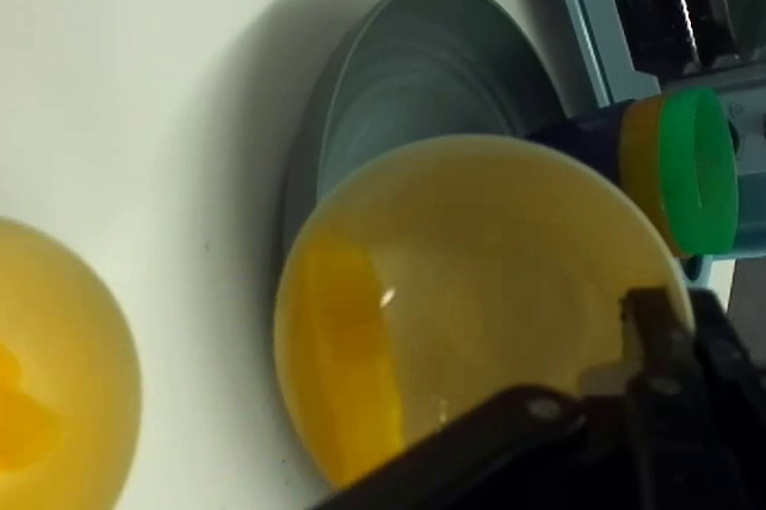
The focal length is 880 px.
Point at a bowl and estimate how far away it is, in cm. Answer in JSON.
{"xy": [473, 252], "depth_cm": 17.8}
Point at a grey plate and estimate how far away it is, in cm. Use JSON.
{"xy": [436, 73], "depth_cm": 39.9}
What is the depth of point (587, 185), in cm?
17.3
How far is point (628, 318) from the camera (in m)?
0.16
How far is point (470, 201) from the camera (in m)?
0.18
